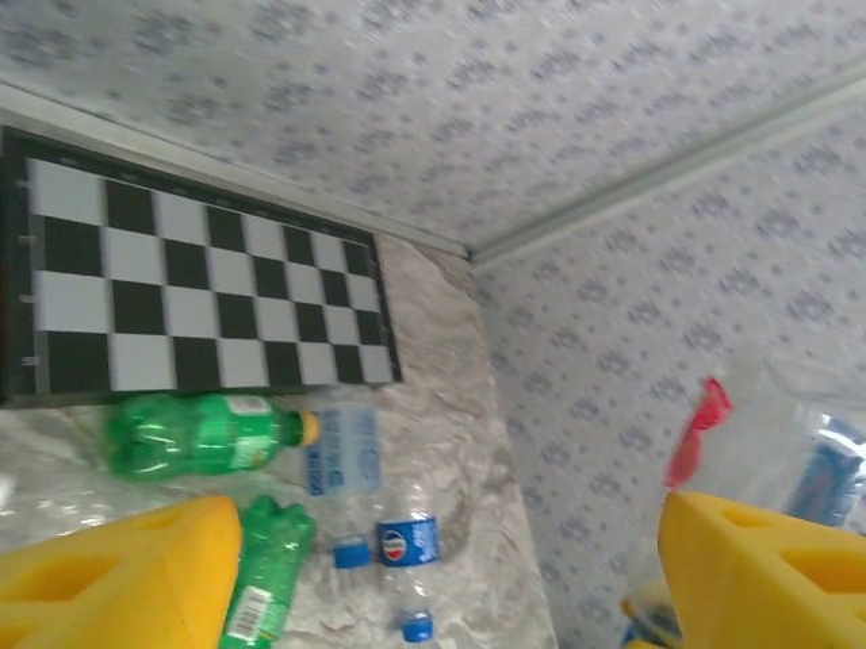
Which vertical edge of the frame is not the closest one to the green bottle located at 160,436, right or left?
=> right
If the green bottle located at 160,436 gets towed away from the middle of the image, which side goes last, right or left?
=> right
